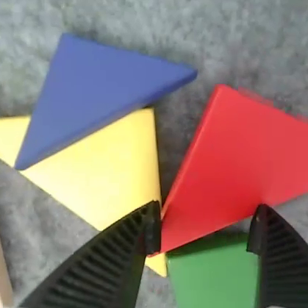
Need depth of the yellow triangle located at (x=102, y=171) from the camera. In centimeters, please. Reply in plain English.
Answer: 12.6 cm or so.
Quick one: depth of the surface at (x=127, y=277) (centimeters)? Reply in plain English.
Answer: About 9.2 cm.
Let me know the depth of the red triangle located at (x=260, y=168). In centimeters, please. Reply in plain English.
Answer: 11.8 cm from the camera.
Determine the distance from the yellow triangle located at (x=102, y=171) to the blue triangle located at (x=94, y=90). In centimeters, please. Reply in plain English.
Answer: That's roughly 3.0 cm.
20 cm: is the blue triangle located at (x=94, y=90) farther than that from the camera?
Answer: no
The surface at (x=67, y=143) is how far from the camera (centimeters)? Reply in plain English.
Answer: Its depth is about 12.1 cm.
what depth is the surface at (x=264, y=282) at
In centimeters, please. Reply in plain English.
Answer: It's roughly 8.5 cm from the lens.
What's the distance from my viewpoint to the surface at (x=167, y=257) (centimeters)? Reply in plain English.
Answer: Looks like 13.5 cm.
